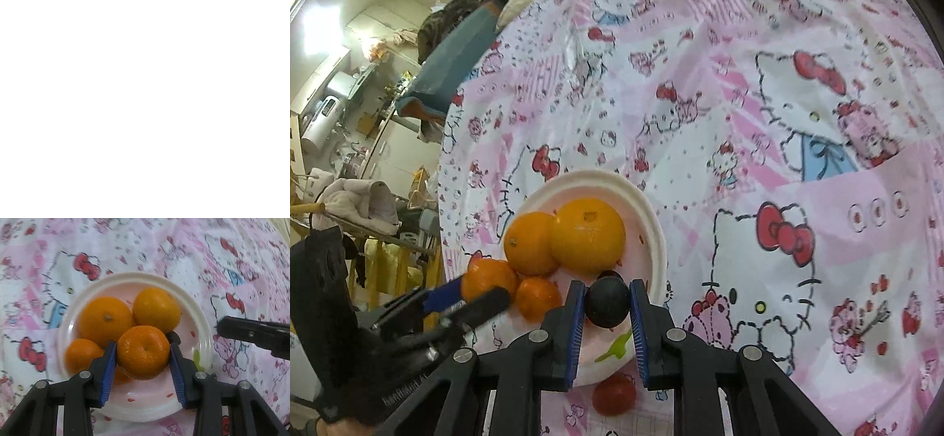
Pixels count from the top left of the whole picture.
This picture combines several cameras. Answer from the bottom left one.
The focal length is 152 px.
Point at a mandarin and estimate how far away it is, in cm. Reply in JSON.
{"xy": [143, 352], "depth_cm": 10.1}
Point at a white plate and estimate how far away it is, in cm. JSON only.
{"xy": [200, 322], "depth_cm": 20.6}
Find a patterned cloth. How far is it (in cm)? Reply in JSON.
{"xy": [141, 223], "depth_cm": 28.5}
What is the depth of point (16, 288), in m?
0.17
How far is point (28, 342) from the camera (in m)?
0.15
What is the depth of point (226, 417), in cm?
15.8
